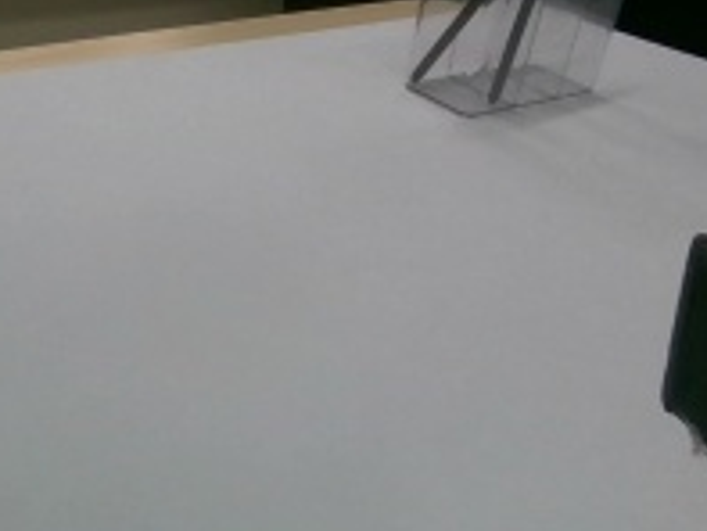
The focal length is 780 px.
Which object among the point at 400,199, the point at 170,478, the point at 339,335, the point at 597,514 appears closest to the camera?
the point at 170,478

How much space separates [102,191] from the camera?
0.341 meters

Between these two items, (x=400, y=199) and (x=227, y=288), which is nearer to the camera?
(x=227, y=288)

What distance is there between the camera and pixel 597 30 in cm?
51.8

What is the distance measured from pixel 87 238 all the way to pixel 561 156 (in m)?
0.270

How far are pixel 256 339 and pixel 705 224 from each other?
246 millimetres

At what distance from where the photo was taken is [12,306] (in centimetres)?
26.4

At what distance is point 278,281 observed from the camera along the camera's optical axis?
305 millimetres

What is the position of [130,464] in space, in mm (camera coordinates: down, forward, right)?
(57, 218, -63)

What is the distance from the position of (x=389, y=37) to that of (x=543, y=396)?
15.43 inches

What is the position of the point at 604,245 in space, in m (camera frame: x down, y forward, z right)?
(-0.010, 0.372, 0.110)

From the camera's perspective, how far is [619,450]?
261 millimetres

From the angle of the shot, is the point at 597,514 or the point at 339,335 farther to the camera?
the point at 339,335

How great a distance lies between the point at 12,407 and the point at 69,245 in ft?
0.300

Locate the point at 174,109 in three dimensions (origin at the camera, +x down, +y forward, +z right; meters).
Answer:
(-0.089, 0.431, -0.103)

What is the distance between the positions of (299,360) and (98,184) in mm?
142

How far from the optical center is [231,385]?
0.827ft

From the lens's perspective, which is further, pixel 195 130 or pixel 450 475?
pixel 195 130

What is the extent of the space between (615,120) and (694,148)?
0.048 metres

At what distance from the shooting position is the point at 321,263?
1.056 feet

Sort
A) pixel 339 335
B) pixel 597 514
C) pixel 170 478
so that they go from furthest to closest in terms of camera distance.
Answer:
pixel 339 335 > pixel 597 514 > pixel 170 478

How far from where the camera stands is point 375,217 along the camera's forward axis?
1.188 ft

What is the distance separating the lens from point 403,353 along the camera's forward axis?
28.2 centimetres
